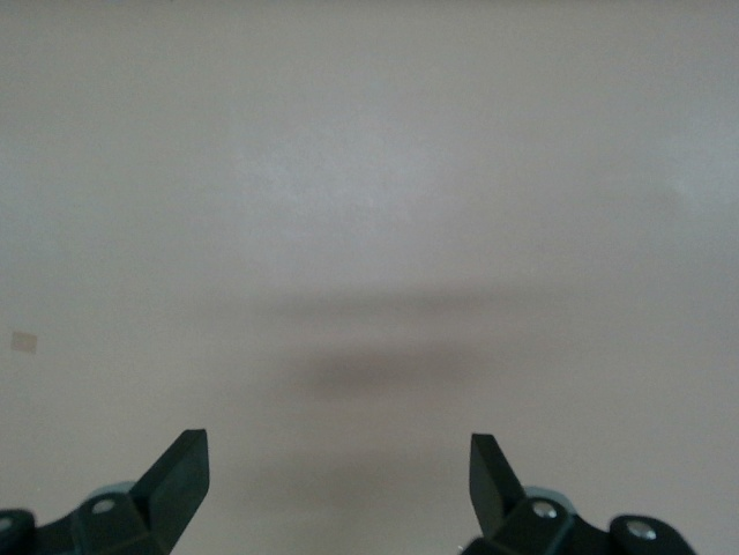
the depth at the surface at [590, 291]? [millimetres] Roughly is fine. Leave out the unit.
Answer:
570
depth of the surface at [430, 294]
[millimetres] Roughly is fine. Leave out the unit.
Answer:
564
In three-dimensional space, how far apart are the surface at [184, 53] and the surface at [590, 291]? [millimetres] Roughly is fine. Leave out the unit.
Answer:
578
